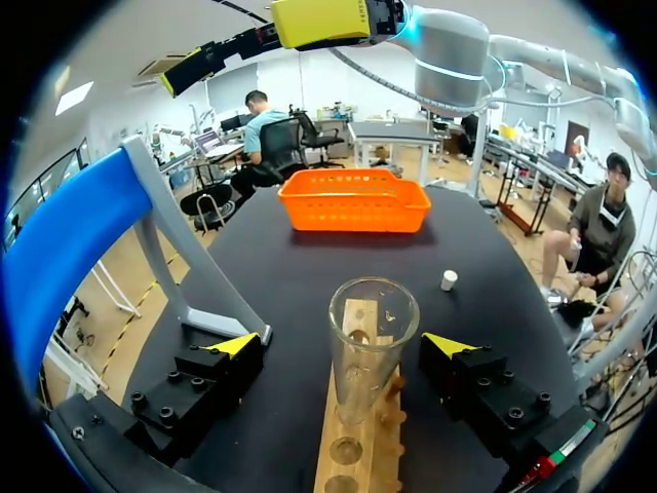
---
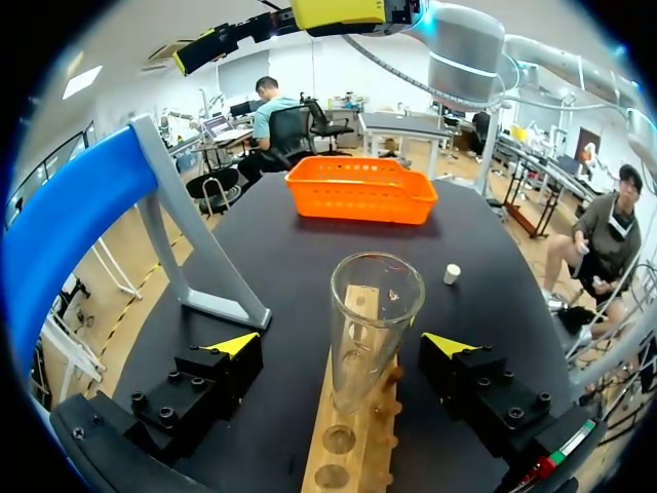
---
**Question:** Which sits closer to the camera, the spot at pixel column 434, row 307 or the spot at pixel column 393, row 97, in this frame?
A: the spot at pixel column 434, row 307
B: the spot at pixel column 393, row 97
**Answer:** A

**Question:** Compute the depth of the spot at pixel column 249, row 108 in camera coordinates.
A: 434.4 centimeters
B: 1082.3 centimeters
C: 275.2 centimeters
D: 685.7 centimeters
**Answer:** A

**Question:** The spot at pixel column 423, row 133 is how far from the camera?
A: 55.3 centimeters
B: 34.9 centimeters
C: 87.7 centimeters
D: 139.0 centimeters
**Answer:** D

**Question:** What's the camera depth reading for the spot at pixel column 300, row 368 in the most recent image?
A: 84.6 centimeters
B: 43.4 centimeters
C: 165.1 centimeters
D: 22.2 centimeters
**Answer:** D

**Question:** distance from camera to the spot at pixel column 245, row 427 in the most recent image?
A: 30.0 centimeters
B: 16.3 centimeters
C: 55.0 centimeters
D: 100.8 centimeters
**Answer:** B

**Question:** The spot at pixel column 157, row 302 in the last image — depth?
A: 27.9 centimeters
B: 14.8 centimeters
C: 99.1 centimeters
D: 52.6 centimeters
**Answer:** A

